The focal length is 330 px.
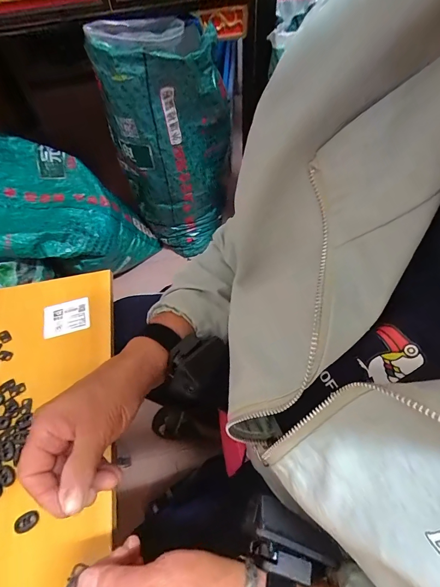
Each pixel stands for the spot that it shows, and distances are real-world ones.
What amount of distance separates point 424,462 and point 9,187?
1045 millimetres

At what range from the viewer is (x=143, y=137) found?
2.473 ft

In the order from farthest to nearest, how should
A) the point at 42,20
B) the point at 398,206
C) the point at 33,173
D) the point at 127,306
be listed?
1. the point at 33,173
2. the point at 42,20
3. the point at 127,306
4. the point at 398,206

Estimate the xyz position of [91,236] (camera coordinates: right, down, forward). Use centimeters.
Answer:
(-34.0, -15.2, 87.0)

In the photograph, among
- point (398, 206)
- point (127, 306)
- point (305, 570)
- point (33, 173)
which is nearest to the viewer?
point (398, 206)

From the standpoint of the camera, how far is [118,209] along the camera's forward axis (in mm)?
973

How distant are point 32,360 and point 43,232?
0.511m

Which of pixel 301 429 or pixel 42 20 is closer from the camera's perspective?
pixel 301 429

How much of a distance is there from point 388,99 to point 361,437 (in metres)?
0.179

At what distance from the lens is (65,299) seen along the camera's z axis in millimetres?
455

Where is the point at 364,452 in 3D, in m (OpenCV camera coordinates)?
(0.078, 0.086, 0.177)

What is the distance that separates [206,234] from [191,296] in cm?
77.6

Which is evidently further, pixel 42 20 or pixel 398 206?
pixel 42 20

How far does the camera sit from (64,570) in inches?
11.58

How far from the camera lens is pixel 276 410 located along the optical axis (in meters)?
0.197

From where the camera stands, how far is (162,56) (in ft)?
1.975

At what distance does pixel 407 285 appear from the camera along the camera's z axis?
17.0 cm

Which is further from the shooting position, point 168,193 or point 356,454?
point 168,193

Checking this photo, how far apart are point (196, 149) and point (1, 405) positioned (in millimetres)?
711

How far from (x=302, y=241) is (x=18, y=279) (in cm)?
84.5

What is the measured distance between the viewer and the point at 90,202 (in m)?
0.944

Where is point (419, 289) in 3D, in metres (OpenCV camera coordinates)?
(0.102, -0.002, 0.167)

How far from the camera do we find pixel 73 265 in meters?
0.930
